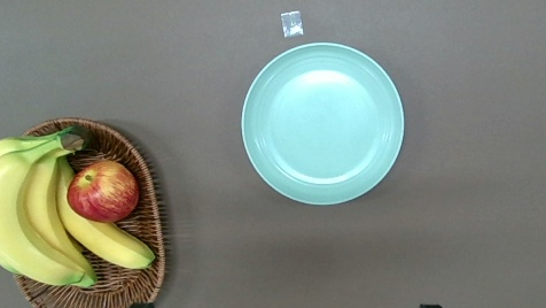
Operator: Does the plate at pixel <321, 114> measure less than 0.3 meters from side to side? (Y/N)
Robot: Y
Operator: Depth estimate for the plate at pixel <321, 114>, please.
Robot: roughly 0.560 meters
